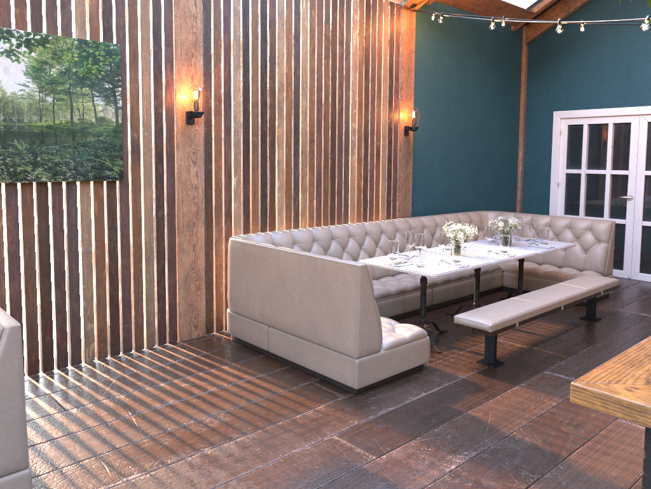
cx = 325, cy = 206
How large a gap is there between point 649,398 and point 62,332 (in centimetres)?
385

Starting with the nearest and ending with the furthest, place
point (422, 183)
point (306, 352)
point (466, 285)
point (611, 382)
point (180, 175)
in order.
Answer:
point (611, 382), point (306, 352), point (180, 175), point (466, 285), point (422, 183)

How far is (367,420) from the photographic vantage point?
3.30 meters

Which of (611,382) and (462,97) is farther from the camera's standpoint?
(462,97)

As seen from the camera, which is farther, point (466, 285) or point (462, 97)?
point (462, 97)

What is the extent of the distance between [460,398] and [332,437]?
0.97 m

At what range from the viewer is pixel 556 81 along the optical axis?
7866mm

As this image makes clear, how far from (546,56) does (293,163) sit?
461cm

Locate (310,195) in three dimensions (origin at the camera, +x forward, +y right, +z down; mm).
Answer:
(5544, -147, -105)

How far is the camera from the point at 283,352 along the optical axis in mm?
4156

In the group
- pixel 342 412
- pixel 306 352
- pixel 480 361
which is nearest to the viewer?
pixel 342 412

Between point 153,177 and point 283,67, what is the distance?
1630 millimetres

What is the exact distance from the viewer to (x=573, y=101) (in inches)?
303

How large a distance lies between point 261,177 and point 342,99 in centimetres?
128

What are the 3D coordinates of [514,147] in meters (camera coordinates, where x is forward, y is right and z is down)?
(8.18, 2.75, -0.86)

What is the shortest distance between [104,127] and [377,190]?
305 centimetres

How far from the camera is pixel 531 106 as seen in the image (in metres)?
8.16

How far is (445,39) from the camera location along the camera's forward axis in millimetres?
6898

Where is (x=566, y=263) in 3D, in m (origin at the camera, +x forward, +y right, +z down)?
(6.48, 2.78, 0.65)

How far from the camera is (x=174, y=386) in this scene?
3.77 m

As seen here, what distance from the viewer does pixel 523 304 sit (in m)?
4.41

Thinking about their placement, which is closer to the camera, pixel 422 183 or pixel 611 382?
pixel 611 382

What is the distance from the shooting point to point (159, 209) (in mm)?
4480
